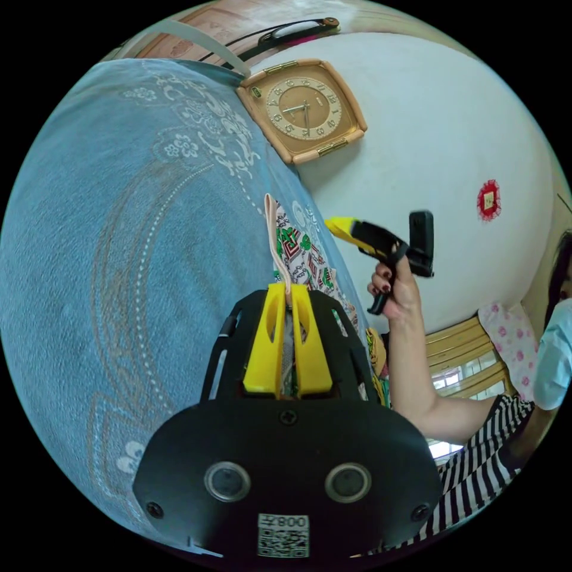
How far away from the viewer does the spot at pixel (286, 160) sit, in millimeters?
about 502 millimeters
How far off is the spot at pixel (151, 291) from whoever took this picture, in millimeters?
about 90 millimeters
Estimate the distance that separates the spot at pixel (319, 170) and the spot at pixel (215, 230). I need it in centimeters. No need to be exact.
about 72 centimeters
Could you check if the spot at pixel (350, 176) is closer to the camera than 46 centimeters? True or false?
false
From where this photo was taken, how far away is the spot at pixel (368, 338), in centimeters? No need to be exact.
about 113 centimeters
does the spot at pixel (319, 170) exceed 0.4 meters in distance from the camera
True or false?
true
